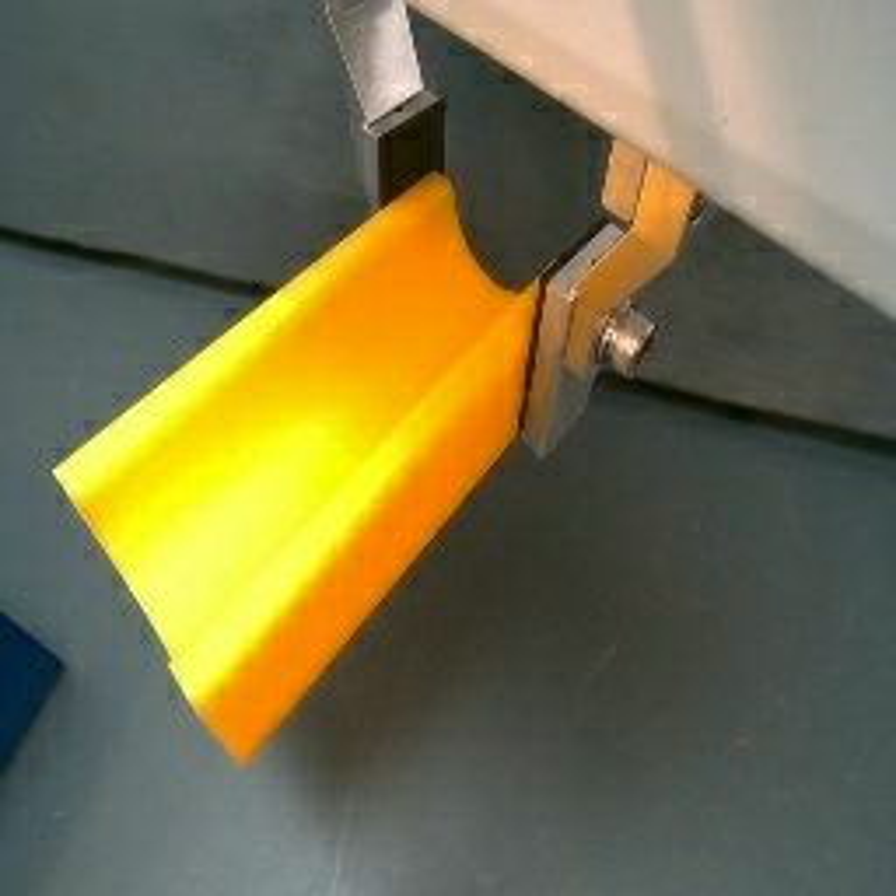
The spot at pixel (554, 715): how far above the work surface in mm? 0mm
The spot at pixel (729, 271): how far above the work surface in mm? 37mm
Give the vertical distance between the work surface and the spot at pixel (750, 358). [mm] 19mm
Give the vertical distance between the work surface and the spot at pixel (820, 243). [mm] 140mm
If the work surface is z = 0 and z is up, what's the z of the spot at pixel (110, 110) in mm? 44mm
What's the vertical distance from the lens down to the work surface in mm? 179mm
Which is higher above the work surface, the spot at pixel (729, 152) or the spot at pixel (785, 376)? the spot at pixel (729, 152)
